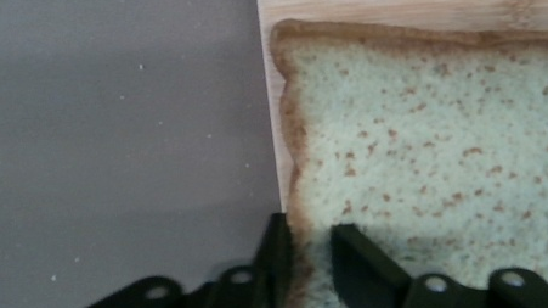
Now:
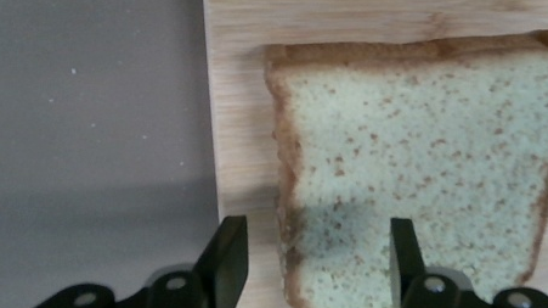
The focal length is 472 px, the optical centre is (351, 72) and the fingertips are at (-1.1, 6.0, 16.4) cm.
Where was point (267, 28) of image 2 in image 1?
[323, 7]
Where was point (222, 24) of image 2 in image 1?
[275, 6]
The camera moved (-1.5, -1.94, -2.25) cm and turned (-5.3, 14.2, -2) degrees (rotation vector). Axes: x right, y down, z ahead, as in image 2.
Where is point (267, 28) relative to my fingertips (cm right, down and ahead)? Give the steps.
Same point in image 1: (323, 7)
Lens distortion: small
Corrected for the turn = (323, 7) rotated by (5.3, -14.2, 2) degrees = (203, -46)
Parallax in y = -46 - 28 = -74 px
Pixels from centre = -46 - 72 = -118 px
Depth = (focal length × move down - pixels from centre × move ahead) / parallax = (472 × (-1.94) - (-118) × (-2.25)) / (-74) = (-915.68 - 265.5) / (-74) = -1181.18 / (-74) = 16.0 cm
Right of the camera = (x - centre x) × depth / focal length = (267 - 351) × 16.0 / 472 = -2.8 cm
Down from the camera = (y - centre y) × depth / focal length = (28 - 72) × 16.0 / 472 = -1.5 cm
From the fingertips = (right, down, depth) - fingertips = (-2.8, -1.5, 16.0) - (-1.1, 6.0, 16.4) = (-1.7, -7.5, -0.4) cm
Would closing now pinch that exact spot? no
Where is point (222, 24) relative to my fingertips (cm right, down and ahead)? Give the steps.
Same point in image 1: (275, 6)
Lens distortion: small
Corrected for the turn = (275, 6) rotated by (5.3, -14.2, 2) degrees = (148, -51)
Parallax in y = -51 - 24 = -75 px
Pixels from centre = -51 - 72 = -123 px
Depth = (focal length × move down - pixels from centre × move ahead) / parallax = (472 × (-1.94) - (-123) × (-2.25)) / (-75) = (-915.68 - 276.75) / (-75) = -1192.43 / (-75) = 15.9 cm
Right of the camera = (x - centre x) × depth / focal length = (222 - 351) × 15.9 / 472 = -4.3 cm
Down from the camera = (y - centre y) × depth / focal length = (24 - 72) × 15.9 / 472 = -1.6 cm
From the fingertips = (right, down, depth) - fingertips = (-4.3, -1.6, 15.9) - (-1.1, 6.0, 16.4) = (-3.2, -7.6, -0.5) cm
Would closing now pinch that exact spot? no
